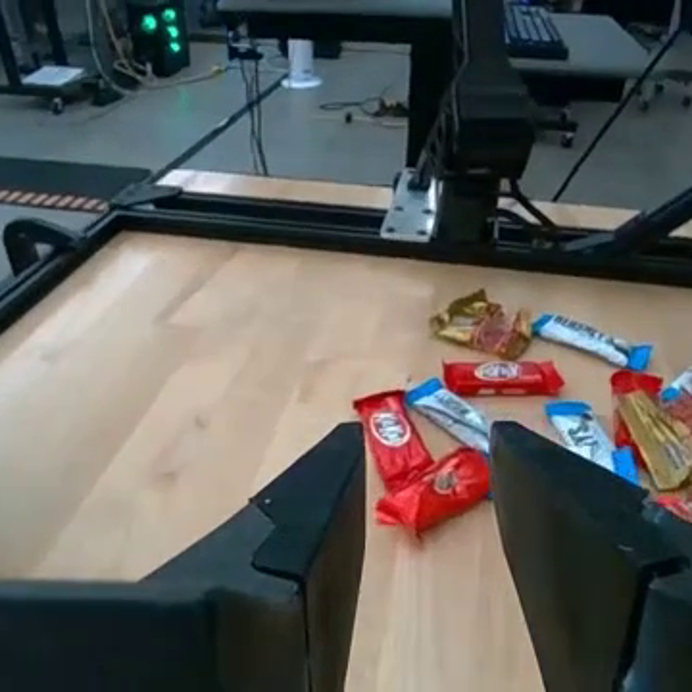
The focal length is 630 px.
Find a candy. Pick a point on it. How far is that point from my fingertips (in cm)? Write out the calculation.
Where the fingertips would meet: at (427, 460), depth ≈ 11.0 cm
Candy: at (473, 377), depth ≈ 45.8 cm
Ahead = object depth − fingertip depth = 45.8 − 11.0 = 34.8 cm
Right of the fingertips ≈ 6.6 cm
Down from the fingertips ≈ 0.0 cm
Total distance = √(ahead² + right² + down²) = √(34.8² + 6.6² + 0.0²) = 35.4 cm
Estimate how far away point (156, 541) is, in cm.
34.9
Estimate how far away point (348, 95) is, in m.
4.16
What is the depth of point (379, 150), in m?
3.35
